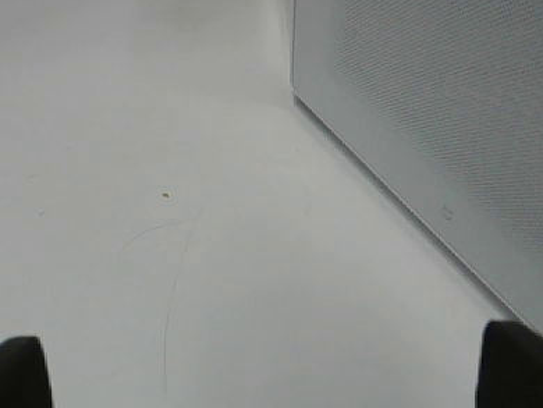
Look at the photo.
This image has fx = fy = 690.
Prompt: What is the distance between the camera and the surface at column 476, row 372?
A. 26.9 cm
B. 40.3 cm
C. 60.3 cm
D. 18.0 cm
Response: B

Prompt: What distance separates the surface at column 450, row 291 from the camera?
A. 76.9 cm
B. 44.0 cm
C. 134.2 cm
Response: B

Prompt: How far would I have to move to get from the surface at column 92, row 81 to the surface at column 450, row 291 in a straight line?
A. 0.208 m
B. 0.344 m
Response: B

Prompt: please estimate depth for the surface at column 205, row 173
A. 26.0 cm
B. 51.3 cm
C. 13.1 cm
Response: B

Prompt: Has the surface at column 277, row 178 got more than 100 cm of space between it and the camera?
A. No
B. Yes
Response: A

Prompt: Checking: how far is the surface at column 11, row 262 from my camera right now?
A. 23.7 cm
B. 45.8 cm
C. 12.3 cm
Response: B

